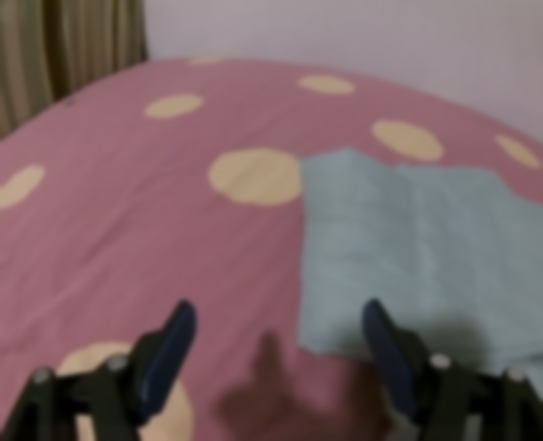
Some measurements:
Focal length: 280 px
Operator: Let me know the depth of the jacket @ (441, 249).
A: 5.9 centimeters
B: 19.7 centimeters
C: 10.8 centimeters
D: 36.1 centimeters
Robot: B
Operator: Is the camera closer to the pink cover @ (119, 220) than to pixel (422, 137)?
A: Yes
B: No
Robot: A
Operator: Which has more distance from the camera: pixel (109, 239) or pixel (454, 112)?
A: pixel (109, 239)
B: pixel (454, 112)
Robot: B
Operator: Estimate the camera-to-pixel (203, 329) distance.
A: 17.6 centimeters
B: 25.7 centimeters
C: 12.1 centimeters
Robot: A
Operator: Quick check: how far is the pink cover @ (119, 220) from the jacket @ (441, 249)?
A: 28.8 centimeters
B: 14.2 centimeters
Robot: A
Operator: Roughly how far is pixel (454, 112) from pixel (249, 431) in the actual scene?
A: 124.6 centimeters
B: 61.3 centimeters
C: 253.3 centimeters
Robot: B
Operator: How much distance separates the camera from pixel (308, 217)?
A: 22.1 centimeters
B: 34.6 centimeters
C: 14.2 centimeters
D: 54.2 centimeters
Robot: A
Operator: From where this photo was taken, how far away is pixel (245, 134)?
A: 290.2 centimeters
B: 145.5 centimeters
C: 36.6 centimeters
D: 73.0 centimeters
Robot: C
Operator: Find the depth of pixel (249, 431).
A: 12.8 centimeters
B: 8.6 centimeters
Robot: A
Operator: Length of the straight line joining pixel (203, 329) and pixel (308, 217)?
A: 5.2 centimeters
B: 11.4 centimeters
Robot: B
